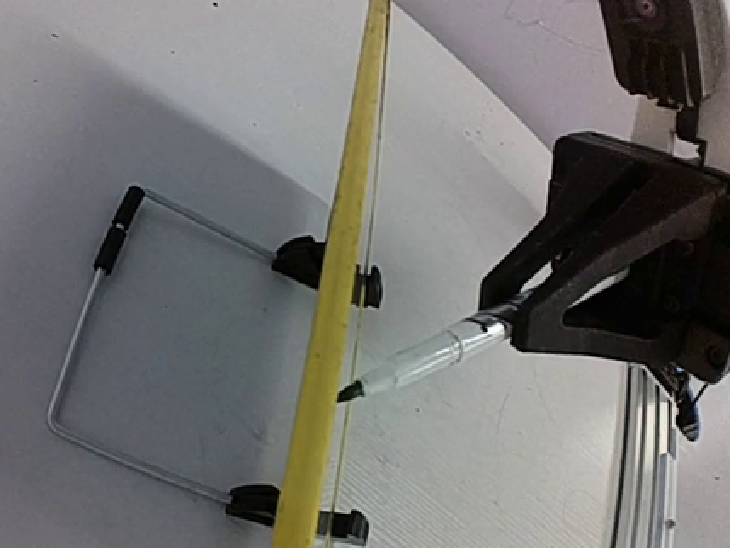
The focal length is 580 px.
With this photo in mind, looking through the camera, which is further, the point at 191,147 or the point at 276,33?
the point at 276,33

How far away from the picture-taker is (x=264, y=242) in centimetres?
36.9

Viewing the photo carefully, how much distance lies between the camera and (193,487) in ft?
0.851

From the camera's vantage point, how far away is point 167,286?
309 millimetres

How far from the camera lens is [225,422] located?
0.290 metres

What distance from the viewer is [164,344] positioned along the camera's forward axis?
290 millimetres

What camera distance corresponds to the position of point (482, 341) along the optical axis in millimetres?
153

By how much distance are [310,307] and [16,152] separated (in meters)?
0.206

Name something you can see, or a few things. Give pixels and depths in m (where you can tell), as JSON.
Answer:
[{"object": "marker", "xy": [427, 359], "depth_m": 0.145}, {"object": "board", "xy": [349, 247], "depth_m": 0.107}, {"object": "wire stand", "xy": [70, 353]}]

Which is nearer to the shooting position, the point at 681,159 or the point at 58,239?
the point at 681,159

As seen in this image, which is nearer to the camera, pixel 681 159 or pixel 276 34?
pixel 681 159

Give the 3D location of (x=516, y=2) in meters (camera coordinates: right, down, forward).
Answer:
(0.205, -0.353, 0.690)

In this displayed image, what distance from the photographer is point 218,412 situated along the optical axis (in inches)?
11.44

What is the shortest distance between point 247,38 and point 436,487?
1.302 ft

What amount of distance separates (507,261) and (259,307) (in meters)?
0.203

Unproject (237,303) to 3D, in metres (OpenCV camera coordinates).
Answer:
(-0.075, 0.017, 0.333)

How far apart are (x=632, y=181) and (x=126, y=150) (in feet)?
0.950

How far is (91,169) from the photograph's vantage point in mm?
316
